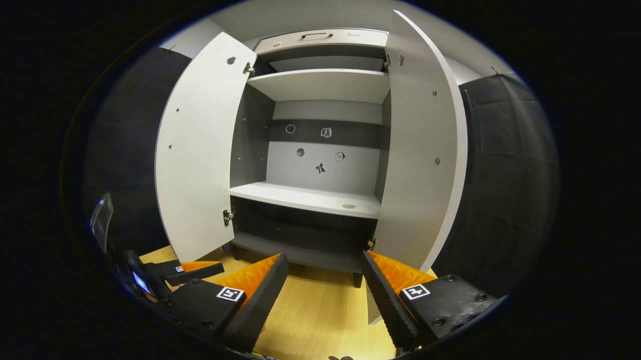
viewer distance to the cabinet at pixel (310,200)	46.2 centimeters
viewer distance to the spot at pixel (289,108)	64.9 centimeters
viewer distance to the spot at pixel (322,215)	71.3 centimeters
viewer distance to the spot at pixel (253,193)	47.5 centimeters
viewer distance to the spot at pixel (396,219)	26.4 centimeters
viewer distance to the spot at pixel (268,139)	67.4 centimeters
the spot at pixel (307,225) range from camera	73.1 centimeters
